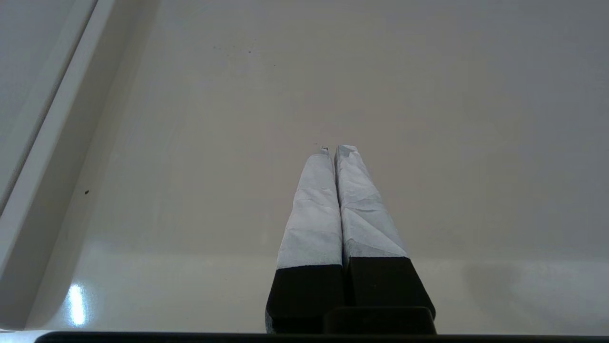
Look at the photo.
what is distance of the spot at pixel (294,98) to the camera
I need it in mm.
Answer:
about 265 mm
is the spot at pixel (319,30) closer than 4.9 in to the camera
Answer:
nope
